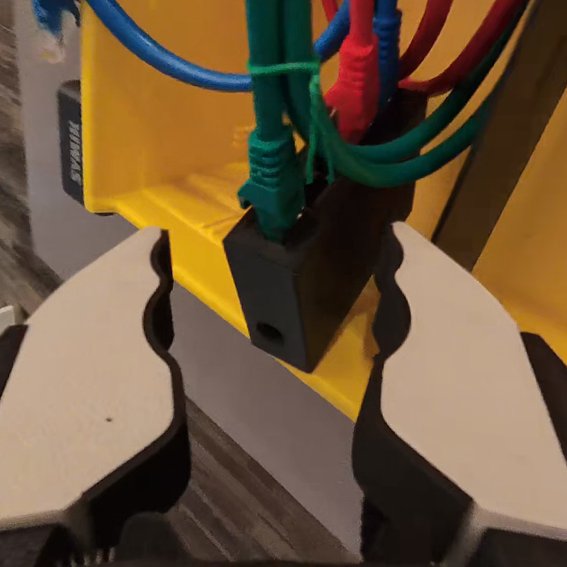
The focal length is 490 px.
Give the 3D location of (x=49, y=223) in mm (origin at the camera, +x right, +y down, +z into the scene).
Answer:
(-234, -62, 488)

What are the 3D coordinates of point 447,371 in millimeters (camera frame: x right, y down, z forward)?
(27, 14, 83)

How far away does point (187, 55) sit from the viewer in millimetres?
207

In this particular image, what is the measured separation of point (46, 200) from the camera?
0.48 m

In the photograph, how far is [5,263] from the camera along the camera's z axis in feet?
9.34

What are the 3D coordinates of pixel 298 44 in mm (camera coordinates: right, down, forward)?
(3, -47, 93)

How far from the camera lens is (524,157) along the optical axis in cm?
17.0

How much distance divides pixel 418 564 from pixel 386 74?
119 mm

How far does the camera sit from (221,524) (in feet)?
6.91

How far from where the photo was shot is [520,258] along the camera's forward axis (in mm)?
202

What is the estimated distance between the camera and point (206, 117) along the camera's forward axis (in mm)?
232

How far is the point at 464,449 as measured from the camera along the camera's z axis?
0.07 meters

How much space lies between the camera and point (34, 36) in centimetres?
39.3
